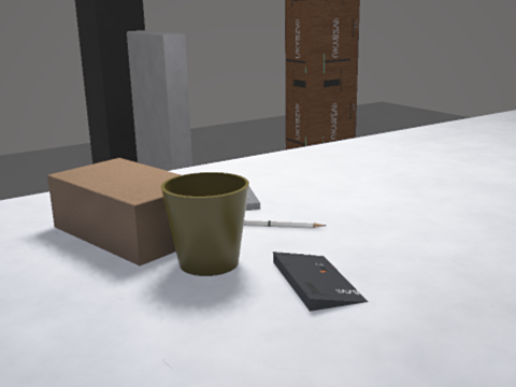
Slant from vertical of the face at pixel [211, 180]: 9 degrees
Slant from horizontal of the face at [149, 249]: 90 degrees
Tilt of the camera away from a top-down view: 72 degrees
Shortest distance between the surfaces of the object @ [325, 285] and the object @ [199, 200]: 3.0 centimeters
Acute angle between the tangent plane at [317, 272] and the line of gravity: 78 degrees
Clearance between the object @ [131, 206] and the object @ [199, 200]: 0.7 centimeters
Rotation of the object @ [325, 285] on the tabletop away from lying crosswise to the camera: 74 degrees
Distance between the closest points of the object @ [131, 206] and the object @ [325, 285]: 8.9 centimeters
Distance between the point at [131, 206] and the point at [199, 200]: 7.8 centimeters
